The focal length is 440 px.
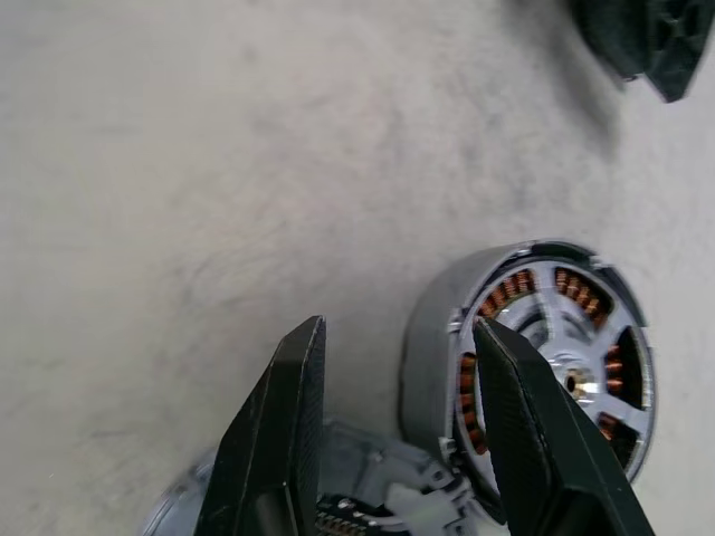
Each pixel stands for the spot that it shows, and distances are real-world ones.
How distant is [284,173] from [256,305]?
0.133 ft

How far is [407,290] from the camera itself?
0.15m

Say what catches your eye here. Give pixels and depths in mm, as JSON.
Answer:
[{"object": "lid", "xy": [369, 475], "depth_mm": 111}, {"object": "spoked rotor", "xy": [565, 362], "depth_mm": 124}]

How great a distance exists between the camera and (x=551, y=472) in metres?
0.06

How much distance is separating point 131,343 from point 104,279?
17 millimetres

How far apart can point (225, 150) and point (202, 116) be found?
1.1 cm

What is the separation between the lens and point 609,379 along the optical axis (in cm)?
13.2

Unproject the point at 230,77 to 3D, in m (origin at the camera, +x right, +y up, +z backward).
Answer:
(-0.036, 0.057, -0.132)

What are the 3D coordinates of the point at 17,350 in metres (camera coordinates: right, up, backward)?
(-0.078, -0.019, -0.101)

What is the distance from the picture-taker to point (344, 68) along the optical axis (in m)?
0.15

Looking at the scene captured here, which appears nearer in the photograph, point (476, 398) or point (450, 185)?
point (476, 398)

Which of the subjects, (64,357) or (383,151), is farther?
(383,151)

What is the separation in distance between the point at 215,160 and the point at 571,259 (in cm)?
10.7

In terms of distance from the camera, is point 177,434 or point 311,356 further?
point 177,434

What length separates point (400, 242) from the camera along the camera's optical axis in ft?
0.48

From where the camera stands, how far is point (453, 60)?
0.546ft

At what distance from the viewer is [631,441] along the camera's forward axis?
0.421ft

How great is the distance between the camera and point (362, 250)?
0.14m
